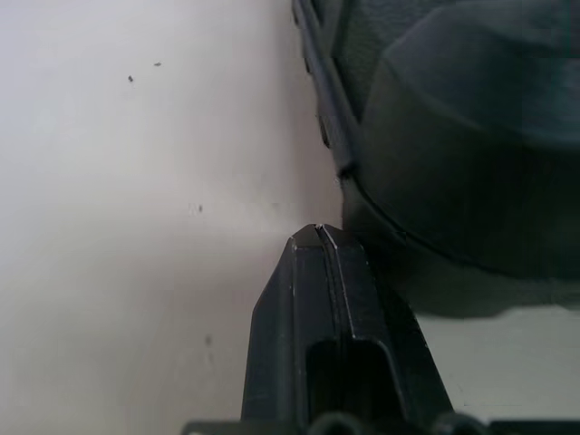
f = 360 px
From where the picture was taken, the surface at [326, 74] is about 9.8 centimetres away.
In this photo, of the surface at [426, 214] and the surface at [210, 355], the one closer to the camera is the surface at [426, 214].
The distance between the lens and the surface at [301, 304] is 6.0 centimetres.
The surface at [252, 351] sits 5.9 centimetres from the camera.
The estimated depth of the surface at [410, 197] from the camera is 6.3 centimetres.
